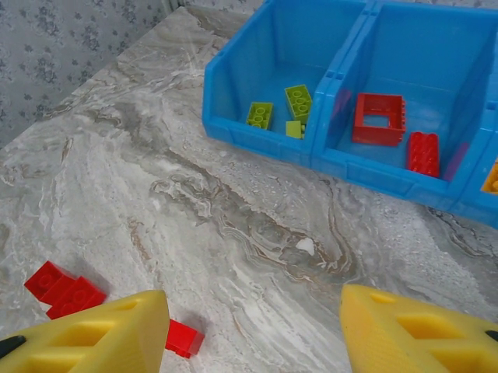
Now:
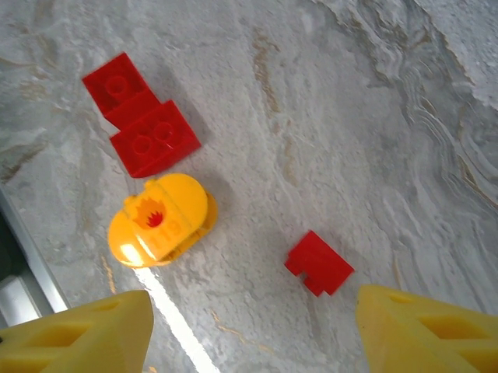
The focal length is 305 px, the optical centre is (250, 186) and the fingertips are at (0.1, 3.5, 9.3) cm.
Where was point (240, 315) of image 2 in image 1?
out of view
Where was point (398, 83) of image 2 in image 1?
[211, 218]
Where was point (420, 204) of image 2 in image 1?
[240, 279]
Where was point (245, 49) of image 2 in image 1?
[125, 230]
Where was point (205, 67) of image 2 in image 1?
[103, 249]
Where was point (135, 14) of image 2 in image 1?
[57, 234]
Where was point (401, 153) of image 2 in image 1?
[222, 255]
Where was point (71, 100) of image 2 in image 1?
[21, 300]
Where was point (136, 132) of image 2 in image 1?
[62, 303]
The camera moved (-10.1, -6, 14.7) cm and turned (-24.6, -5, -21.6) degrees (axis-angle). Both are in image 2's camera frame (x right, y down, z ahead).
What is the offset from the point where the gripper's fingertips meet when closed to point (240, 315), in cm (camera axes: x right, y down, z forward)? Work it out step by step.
In image 1: out of view, so can't triangulate
Depth ≈ 18.9 cm
Right of the camera = (x - centre x) × depth / focal length = (240 - 250) × 18.9 / 305 = -0.6 cm
Down from the camera = (y - centre y) × depth / focal length = (315 - 186) × 18.9 / 305 = 8.0 cm
From the fingertips = (right, down, depth) - fingertips = (-0.6, 8.0, 18.9) - (0.1, 3.5, 9.3) = (-0.7, 4.5, 9.6) cm
Between the fingers? no
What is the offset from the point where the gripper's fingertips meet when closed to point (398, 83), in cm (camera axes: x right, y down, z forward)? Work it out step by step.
In image 1: (211, 218)
Lens distortion: small
Corrected for the turn = (211, 218) rotated by (24.6, 5, 21.6) degrees = (252, 74)
Parallax in x = 252 - 398 = -146 px
Pixels from centre = 252 - 250 = 2 px
Depth = (focal length × move right - pixels from centre × move ahead) / parallax = (305 × (-10.1) - 2 × 14.7) / (-146) = (-3080.5 - 29.4) / (-146) = -3109.9 / (-146) = 21.3 cm
Right of the camera ≈ 10.5 cm
Down from the camera ≈ -7.3 cm
From the fingertips = (right, down, depth) - fingertips = (10.5, -7.3, 21.3) - (0.1, 3.5, 9.3) = (10.4, -10.8, 12.0) cm
Between the fingers? no
